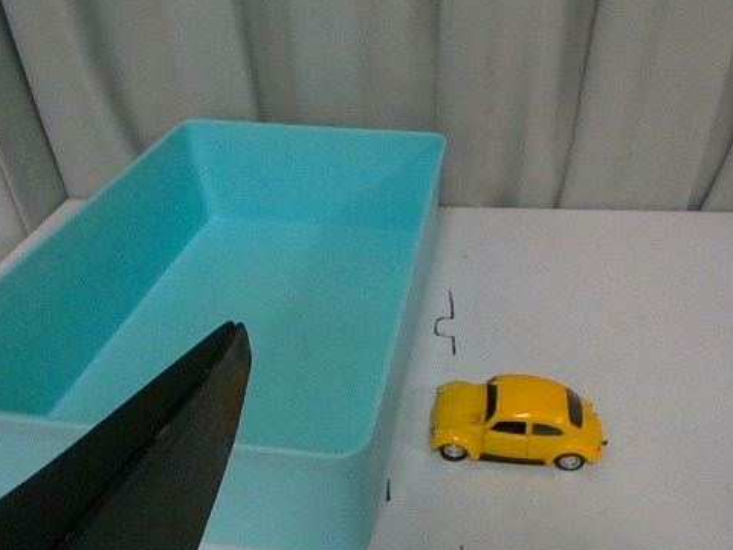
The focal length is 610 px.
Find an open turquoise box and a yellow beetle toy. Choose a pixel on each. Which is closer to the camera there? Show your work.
Open turquoise box: at (219, 283), depth ≈ 51.4 cm
Yellow beetle toy: at (521, 420), depth ≈ 35.5 cm
Depths: 35.5 < 51.4
Closer: yellow beetle toy
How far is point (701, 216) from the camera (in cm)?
61.7
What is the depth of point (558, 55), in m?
0.523
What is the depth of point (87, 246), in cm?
42.9
